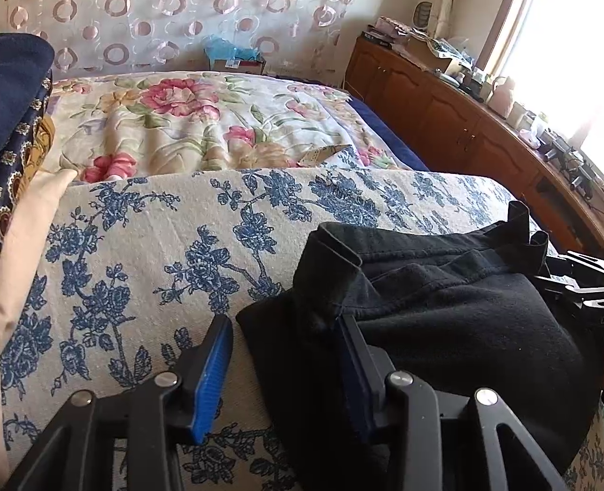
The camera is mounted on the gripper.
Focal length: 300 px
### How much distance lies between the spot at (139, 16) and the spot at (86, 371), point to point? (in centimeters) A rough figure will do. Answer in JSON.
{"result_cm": 179}

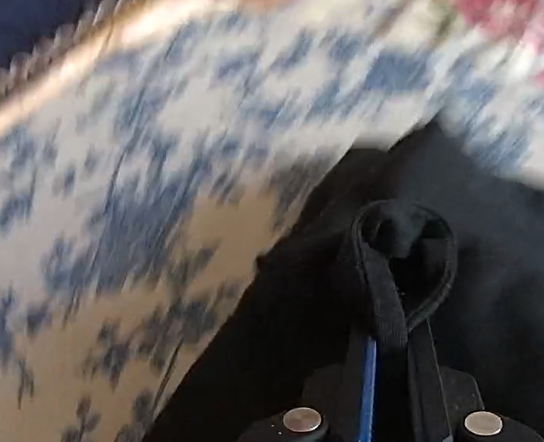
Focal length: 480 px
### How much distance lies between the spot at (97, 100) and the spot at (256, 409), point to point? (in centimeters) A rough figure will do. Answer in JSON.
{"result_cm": 26}

